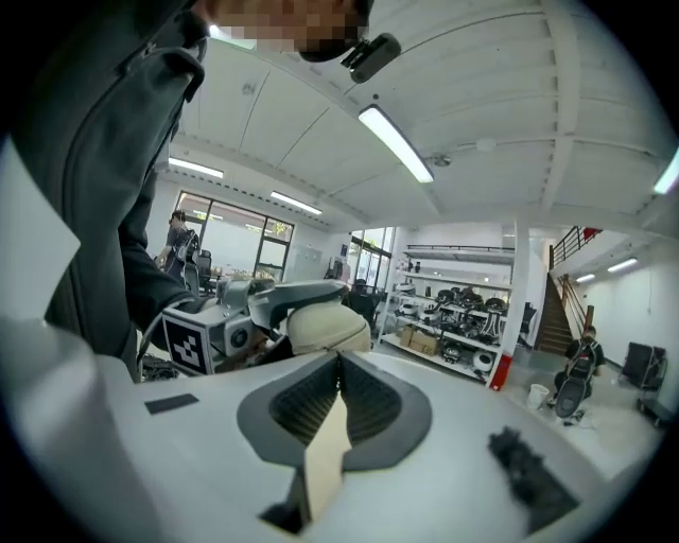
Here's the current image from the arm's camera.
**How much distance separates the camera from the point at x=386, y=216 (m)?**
Maybe 3.805m.

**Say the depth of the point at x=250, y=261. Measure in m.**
Looks like 4.365m.

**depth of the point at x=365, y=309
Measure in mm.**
It's 2453mm away.

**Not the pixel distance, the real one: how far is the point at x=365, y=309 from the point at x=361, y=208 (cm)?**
My estimate is 250.9cm.

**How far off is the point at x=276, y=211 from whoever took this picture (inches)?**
Close to 173.3in.

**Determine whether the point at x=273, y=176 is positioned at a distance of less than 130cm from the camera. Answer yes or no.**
No.

